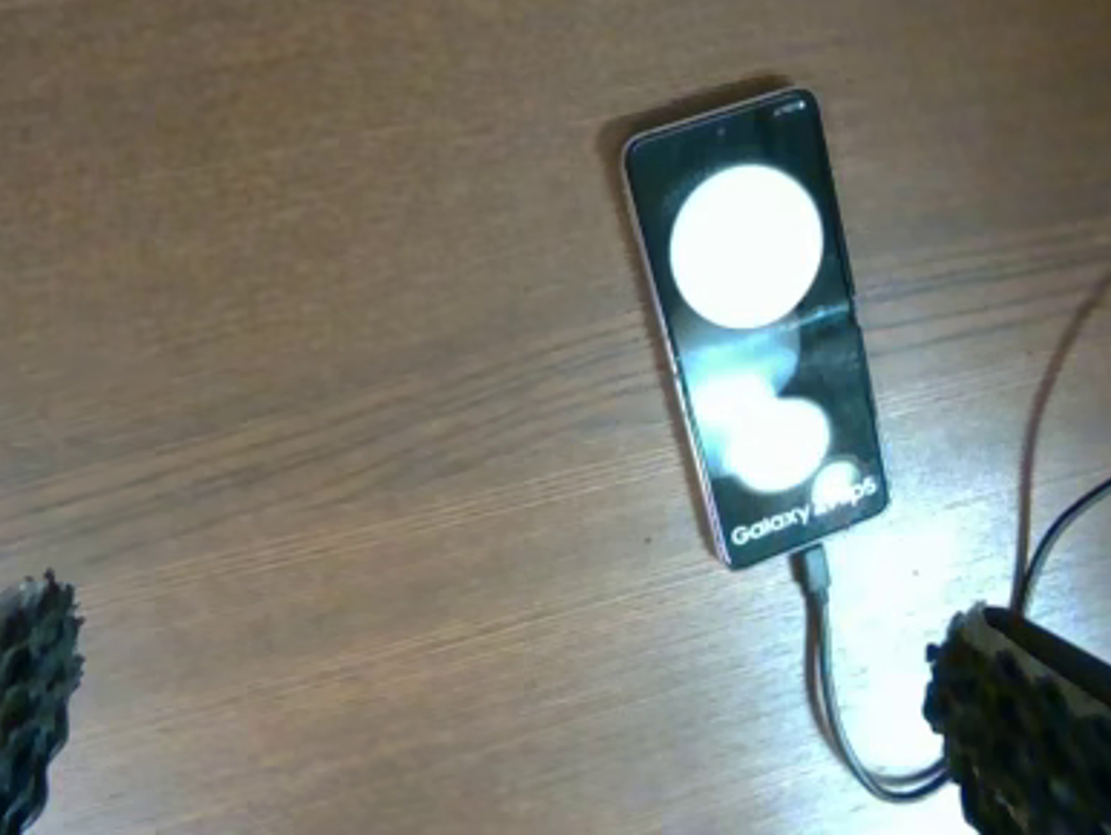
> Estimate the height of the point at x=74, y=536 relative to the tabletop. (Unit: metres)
0.000
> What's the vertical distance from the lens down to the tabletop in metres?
0.301
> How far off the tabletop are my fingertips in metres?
0.216
